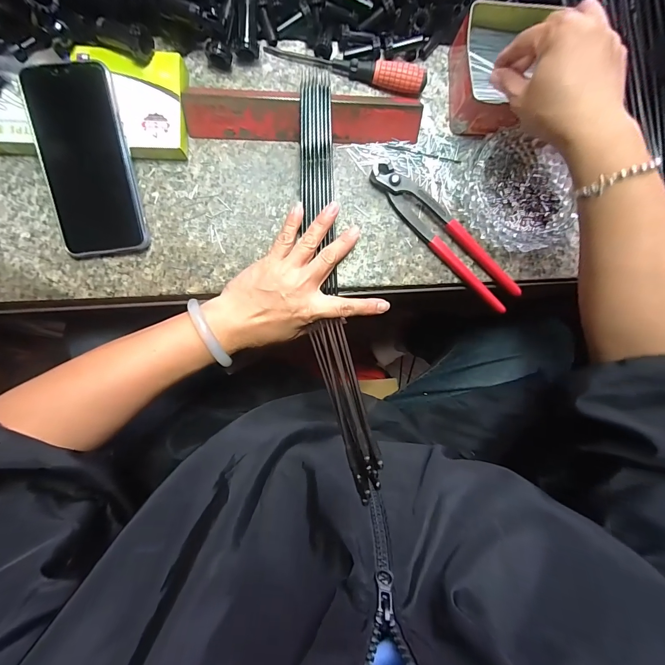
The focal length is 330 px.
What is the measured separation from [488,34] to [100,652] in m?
0.556

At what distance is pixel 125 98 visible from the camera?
301 mm

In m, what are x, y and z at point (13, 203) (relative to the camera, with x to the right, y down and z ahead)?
(-0.302, -0.122, 0.314)

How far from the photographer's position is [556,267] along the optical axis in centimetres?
36.4

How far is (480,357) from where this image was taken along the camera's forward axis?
1.551 ft

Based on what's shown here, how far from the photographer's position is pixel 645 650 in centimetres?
14.7

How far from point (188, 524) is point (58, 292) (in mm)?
257

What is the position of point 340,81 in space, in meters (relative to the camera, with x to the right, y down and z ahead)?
(0.008, -0.263, 0.347)

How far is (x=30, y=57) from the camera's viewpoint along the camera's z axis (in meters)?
0.283

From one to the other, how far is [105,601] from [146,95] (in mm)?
380

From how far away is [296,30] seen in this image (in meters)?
0.338

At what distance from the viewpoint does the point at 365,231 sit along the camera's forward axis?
1.134ft

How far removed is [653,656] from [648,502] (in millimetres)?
85

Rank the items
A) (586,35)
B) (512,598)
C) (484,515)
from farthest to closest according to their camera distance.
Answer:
(586,35), (484,515), (512,598)

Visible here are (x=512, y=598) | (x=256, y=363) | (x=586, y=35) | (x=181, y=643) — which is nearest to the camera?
(x=181, y=643)

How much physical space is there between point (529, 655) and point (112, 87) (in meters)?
0.485

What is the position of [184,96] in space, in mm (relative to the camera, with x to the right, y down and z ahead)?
(-138, -220, 310)

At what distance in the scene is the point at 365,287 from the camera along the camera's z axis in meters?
0.346

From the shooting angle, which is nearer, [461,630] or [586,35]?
[461,630]

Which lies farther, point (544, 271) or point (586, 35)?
point (544, 271)

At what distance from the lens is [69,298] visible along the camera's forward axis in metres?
0.317

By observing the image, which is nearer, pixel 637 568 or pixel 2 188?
pixel 637 568

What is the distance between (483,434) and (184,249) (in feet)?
1.429
